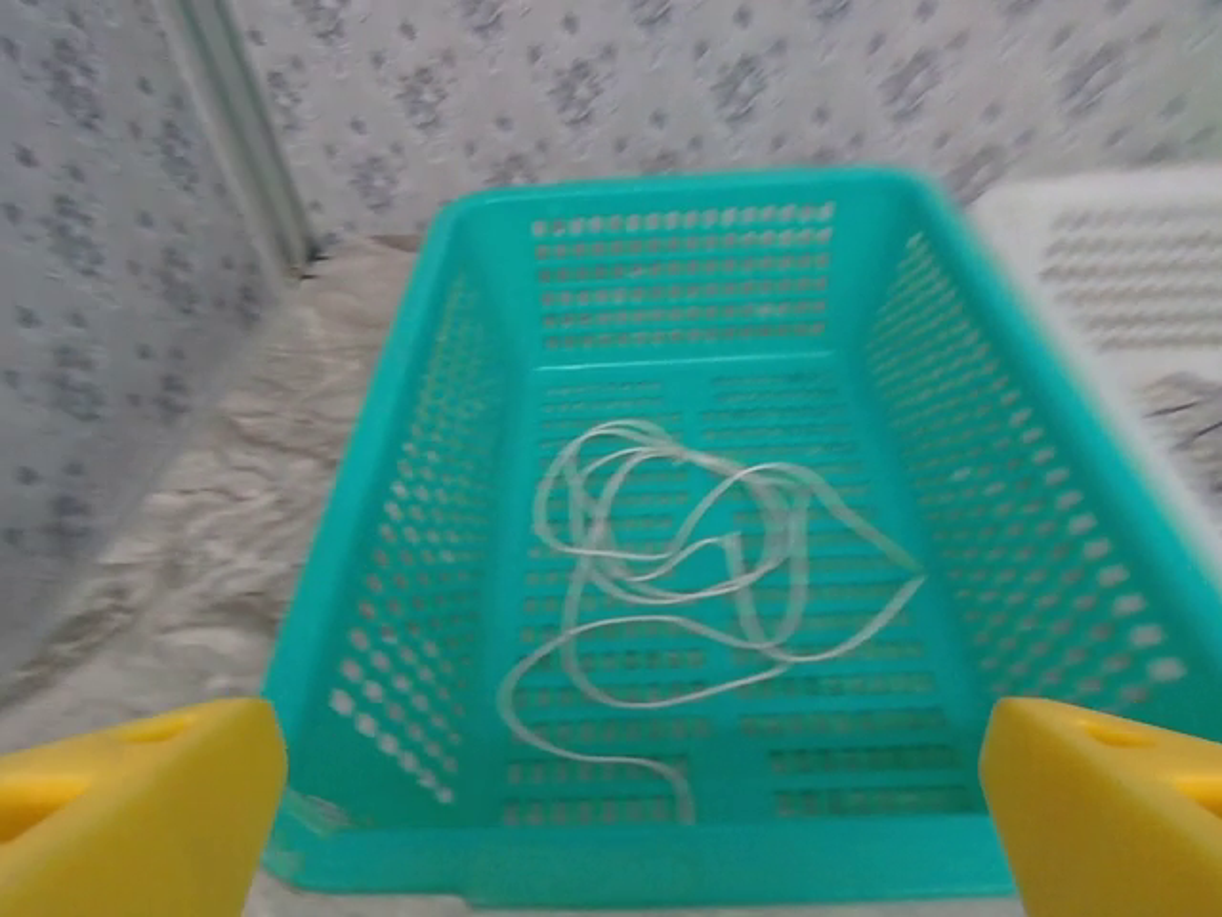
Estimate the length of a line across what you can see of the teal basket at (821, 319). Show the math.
Actual span ≈ 25.8 cm
Edges: (314, 550), (1177, 526)
Span in the image = √((1177 − 314)² + (550 − 526)²) = 863 px
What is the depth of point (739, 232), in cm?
41.4
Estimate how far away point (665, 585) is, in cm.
33.5
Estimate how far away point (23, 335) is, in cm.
40.4
